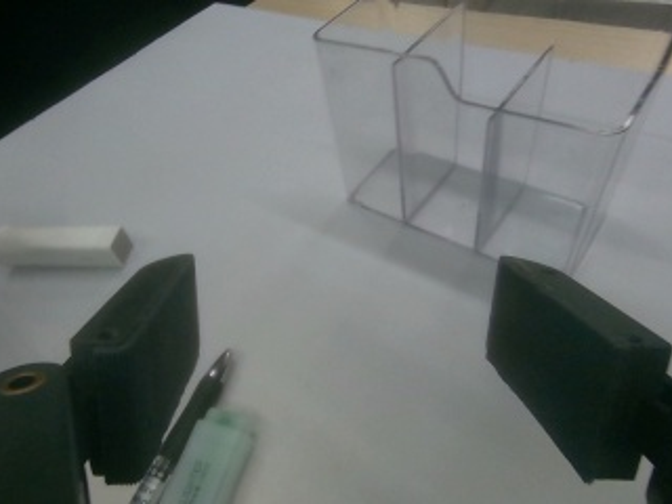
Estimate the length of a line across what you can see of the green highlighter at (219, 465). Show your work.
Actual span ≈ 2.4 cm
Edge pixels: (186, 451), (240, 474)
Apparent span = sqrt((240 - 186)^2 + (474 - 451)^2) = 59 px
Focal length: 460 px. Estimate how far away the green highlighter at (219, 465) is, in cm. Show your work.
Depth = focal length * actual span / apparent span = 460 * 2.4 / 59 = 18.7 cm
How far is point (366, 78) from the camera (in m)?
0.20
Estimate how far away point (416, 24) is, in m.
0.23
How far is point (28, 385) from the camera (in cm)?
6.2
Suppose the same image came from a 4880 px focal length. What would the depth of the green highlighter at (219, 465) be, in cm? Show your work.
Depth = focal length * actual span / apparent span = 4880 * 2.4 / 59 = 198.5 cm
